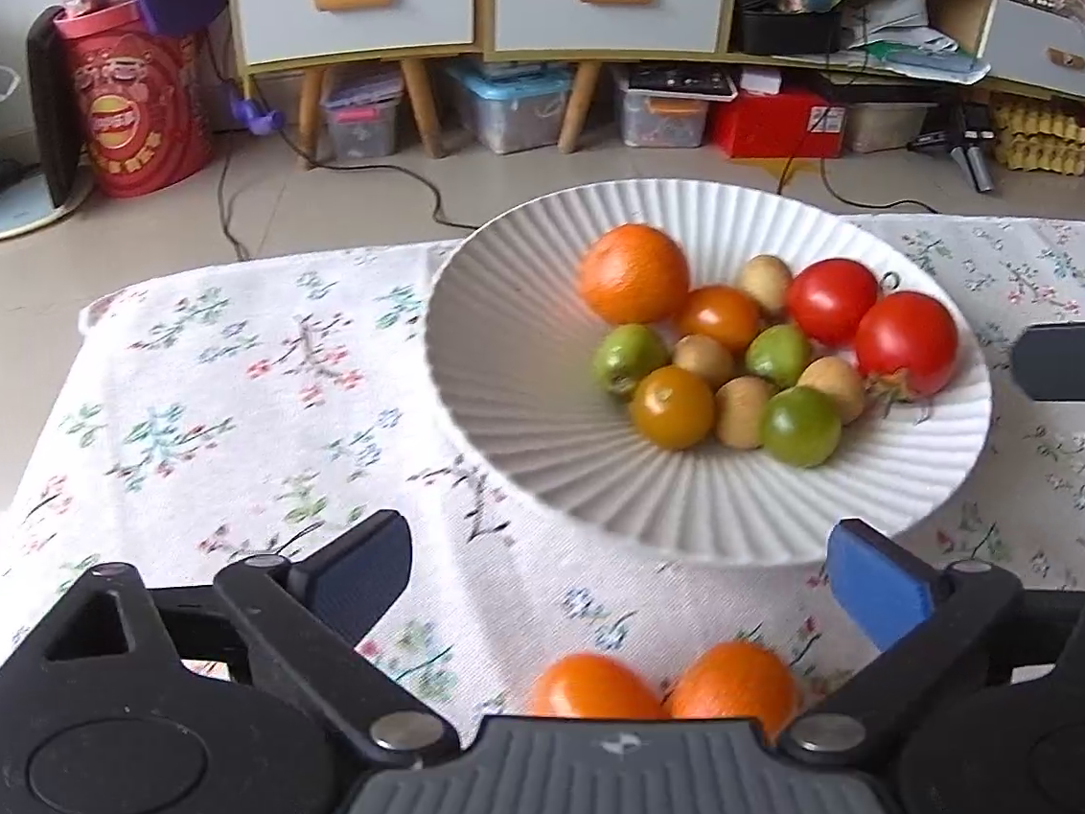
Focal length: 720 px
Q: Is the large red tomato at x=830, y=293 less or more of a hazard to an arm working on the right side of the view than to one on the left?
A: More.
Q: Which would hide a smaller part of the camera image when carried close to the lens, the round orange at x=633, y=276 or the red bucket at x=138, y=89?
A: The round orange.
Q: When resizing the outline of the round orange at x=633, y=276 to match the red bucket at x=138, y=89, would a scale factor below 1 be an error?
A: Yes.
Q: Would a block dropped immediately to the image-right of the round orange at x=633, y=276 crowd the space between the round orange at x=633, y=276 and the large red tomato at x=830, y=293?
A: Yes.
